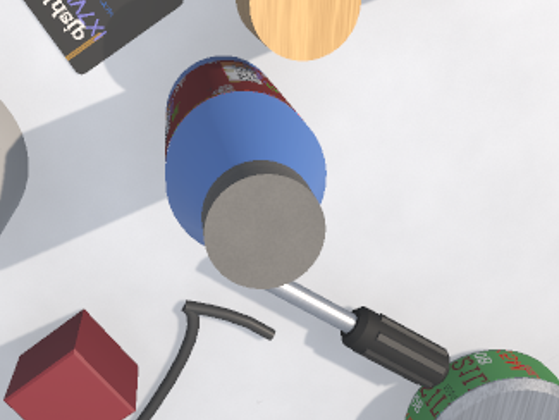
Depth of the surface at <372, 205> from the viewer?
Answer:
34 cm
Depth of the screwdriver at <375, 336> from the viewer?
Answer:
34 cm
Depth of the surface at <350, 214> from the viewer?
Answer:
34 cm
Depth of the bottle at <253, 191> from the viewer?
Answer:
17 cm
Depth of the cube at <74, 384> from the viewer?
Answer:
30 cm
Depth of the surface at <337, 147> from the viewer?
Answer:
33 cm
